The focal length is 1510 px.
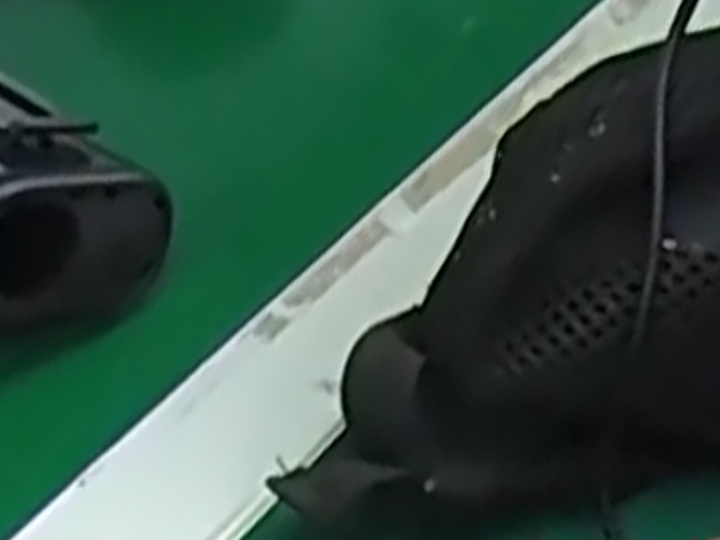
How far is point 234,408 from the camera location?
0.357 meters

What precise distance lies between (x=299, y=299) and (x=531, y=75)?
126 mm

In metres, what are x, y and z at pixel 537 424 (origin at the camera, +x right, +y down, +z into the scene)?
(0.038, 0.033, 0.325)

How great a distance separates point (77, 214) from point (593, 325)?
5.05 inches

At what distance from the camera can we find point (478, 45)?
3.994 feet

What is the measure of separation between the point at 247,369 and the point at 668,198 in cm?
11.6

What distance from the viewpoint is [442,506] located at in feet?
1.030

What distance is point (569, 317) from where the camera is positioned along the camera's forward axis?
0.318m

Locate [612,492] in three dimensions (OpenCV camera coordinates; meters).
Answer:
(0.055, 0.048, 0.327)

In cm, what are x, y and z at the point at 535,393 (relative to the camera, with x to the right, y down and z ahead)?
(3.8, 2.7, 32.3)

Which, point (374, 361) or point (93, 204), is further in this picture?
point (93, 204)

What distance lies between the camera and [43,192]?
35.5cm

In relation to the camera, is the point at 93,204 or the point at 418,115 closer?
the point at 93,204

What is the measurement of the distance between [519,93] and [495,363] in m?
0.157

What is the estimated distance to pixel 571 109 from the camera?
33.9cm

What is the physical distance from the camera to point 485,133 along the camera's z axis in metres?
0.439

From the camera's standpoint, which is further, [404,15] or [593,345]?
[404,15]

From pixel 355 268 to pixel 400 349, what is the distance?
0.238 ft

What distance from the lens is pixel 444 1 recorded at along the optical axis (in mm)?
1192

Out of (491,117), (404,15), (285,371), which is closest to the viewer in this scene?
(285,371)

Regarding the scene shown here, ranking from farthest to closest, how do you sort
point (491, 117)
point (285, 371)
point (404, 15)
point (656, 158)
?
point (404, 15)
point (491, 117)
point (285, 371)
point (656, 158)

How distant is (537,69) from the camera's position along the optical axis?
471 mm

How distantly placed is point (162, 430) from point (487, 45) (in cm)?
91.0
